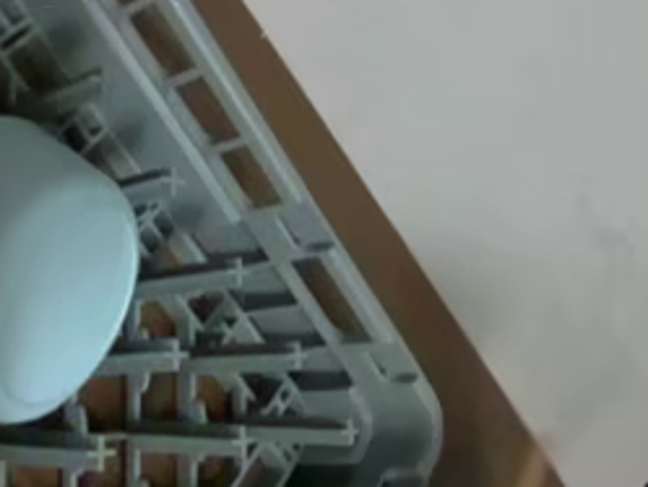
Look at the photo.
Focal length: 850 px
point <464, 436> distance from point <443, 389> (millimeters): 44
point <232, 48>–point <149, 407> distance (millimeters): 237
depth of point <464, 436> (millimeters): 681
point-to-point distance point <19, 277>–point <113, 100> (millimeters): 149
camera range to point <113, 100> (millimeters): 416
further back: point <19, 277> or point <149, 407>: point <149, 407>
